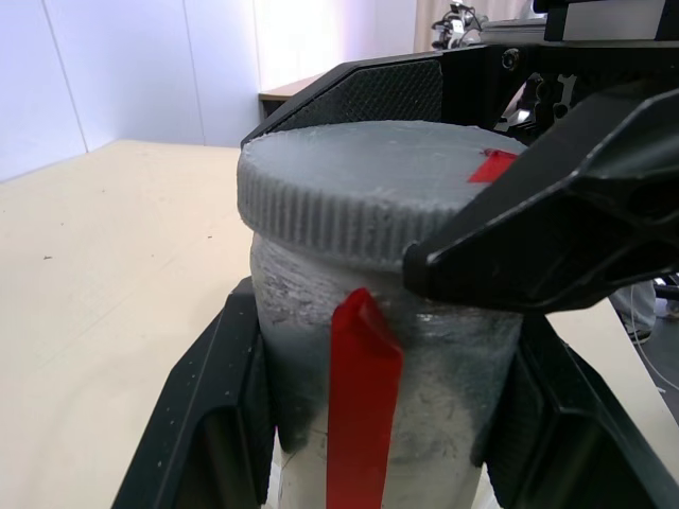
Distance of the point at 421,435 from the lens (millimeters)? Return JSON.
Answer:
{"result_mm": 63}
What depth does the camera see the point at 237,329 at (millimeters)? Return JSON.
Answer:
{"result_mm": 68}
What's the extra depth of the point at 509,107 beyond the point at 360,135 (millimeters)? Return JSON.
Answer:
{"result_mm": 44}
